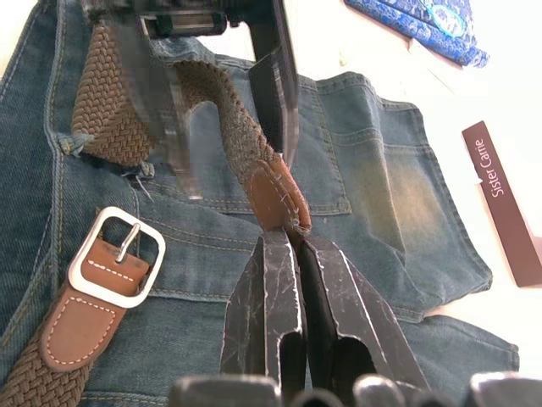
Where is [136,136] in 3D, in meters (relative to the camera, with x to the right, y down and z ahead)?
(-0.075, -0.037, 0.182)

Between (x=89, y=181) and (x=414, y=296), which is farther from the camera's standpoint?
(x=414, y=296)

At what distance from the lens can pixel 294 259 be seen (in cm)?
7.7

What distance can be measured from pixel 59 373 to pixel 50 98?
149mm

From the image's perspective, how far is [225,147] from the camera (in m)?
0.132

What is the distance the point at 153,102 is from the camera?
127 mm

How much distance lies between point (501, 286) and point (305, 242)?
0.429m

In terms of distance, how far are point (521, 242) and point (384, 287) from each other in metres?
0.269

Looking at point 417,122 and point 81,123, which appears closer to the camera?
point 81,123

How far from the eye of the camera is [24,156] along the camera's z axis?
0.178m

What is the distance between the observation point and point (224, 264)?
21.9cm

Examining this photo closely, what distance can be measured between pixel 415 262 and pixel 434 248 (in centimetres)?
4.8

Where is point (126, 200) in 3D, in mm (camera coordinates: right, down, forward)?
(-85, -2, 192)

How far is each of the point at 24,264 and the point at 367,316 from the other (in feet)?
0.549

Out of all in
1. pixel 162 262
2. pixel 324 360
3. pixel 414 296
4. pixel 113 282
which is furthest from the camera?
pixel 414 296

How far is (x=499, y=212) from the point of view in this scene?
44.7 cm

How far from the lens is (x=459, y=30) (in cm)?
64.3

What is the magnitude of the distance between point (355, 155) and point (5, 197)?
28.1cm

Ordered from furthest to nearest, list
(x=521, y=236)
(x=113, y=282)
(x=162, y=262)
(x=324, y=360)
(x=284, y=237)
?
1. (x=521, y=236)
2. (x=162, y=262)
3. (x=113, y=282)
4. (x=284, y=237)
5. (x=324, y=360)

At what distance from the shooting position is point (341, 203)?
30.4cm

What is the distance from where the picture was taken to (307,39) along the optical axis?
0.398 metres

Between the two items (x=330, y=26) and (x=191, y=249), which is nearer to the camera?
(x=191, y=249)

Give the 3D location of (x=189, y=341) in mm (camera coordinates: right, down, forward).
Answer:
(-47, 79, 189)
